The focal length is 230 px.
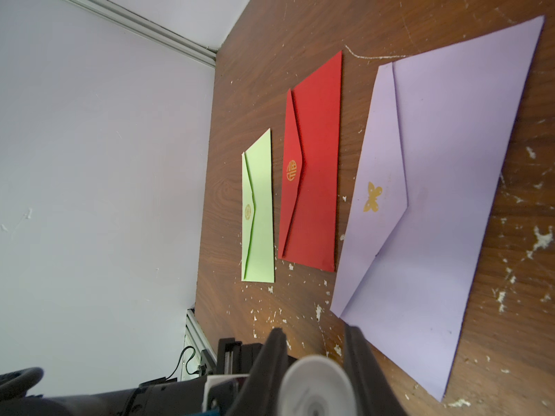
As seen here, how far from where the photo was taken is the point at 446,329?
14.7cm

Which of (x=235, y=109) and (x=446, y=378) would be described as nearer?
(x=446, y=378)

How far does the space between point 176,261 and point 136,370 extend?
0.295 metres

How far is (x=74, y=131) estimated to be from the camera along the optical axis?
63.1cm

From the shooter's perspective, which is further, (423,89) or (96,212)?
(96,212)

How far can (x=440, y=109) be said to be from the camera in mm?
170

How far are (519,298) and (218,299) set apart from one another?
0.520 m

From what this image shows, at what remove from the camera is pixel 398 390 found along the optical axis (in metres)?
0.170

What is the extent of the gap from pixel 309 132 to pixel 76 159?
24.52 inches

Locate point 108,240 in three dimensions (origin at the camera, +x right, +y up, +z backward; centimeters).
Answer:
(-44.0, -8.0, -66.8)

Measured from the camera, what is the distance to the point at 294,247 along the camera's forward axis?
0.315 m

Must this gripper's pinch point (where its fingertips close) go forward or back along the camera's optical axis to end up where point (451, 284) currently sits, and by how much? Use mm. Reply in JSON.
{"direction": "forward", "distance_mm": 54}

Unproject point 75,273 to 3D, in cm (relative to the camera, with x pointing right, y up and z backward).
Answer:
(-49.5, -15.1, -63.8)

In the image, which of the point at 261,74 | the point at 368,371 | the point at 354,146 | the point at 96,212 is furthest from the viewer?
the point at 96,212

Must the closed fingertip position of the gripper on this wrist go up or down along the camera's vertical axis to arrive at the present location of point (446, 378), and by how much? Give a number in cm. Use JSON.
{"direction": "down", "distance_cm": 5.9}

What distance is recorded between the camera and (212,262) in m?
0.616

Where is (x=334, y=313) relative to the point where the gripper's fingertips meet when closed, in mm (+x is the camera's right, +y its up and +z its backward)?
(49, -54, -147)

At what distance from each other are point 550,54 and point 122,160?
0.805 meters

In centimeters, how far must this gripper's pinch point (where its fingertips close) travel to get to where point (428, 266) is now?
12.5

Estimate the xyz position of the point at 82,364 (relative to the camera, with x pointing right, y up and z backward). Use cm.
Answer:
(-48.9, -37.2, -64.8)

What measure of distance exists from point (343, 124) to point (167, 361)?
817 mm

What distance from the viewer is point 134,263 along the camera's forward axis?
2.287 ft

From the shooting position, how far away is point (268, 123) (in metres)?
0.421

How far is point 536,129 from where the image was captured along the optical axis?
0.392 ft

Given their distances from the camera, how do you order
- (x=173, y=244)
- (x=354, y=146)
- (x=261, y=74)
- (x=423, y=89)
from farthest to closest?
(x=173, y=244) → (x=261, y=74) → (x=354, y=146) → (x=423, y=89)

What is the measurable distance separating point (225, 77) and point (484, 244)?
28.20 inches
